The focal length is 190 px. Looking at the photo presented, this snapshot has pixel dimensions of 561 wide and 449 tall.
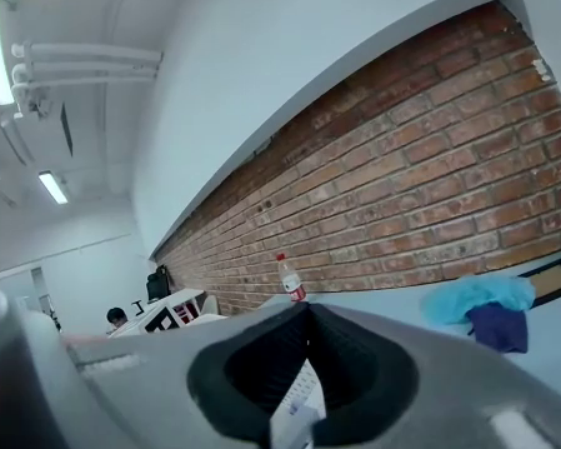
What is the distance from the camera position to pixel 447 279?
0.42m

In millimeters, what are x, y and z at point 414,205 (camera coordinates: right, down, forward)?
(371, -48, 447)

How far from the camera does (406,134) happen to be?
1.338 ft

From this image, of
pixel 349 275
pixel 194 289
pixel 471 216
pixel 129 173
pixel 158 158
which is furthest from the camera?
pixel 129 173

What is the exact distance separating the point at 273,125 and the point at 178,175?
92.2 centimetres

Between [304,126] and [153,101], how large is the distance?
174.1 cm

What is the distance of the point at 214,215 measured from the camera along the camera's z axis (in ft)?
4.15

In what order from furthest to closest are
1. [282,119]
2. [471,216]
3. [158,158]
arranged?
1. [158,158]
2. [282,119]
3. [471,216]

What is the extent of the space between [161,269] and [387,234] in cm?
366.9

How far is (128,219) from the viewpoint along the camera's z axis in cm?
371.4

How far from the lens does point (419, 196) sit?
43.1cm

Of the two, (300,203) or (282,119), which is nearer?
(282,119)

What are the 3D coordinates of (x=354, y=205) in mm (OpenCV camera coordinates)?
(238, -59, 577)

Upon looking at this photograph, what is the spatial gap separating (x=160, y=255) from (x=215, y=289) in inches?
92.91

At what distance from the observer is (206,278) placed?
1.71m

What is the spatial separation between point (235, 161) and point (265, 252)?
1.512 feet

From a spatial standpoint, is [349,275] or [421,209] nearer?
[421,209]

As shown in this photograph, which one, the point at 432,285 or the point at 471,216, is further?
the point at 432,285

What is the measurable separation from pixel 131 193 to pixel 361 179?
4560 millimetres

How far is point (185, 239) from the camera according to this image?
185.7 centimetres

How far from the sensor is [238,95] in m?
0.62

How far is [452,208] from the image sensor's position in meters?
0.37

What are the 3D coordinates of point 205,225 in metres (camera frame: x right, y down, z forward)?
(-0.570, 0.014, 1.408)
